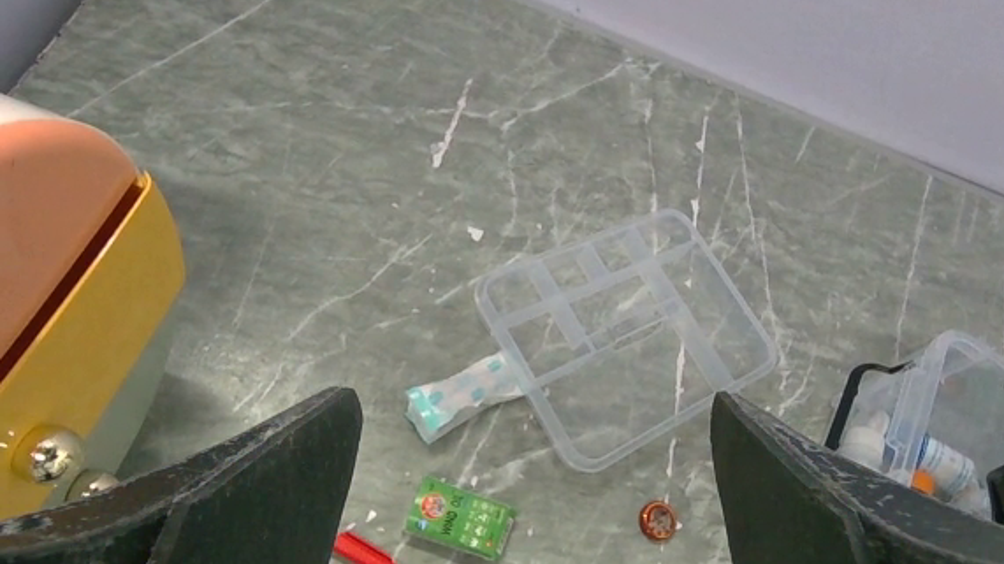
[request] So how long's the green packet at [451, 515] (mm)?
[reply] ~61 millimeters.
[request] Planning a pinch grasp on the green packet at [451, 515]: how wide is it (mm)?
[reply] ~33 millimeters.
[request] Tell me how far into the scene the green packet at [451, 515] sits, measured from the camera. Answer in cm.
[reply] ~41.0 centimeters.
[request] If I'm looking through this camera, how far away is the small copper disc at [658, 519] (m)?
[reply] ~0.470 meters.
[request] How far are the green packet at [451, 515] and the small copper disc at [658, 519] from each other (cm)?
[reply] ~14.6 centimeters.
